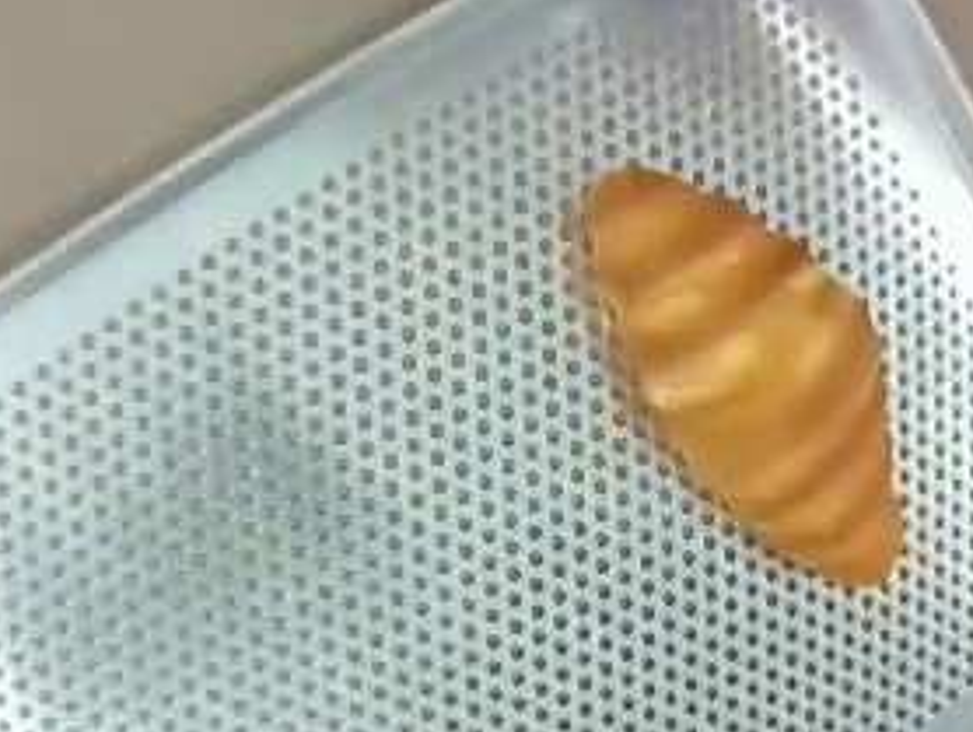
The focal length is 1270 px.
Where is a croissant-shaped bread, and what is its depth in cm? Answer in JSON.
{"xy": [750, 351], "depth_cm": 33.8}
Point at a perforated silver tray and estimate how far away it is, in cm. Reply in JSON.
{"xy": [260, 565], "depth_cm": 36.3}
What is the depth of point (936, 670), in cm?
41.2
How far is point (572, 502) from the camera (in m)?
0.380
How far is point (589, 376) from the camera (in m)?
0.376
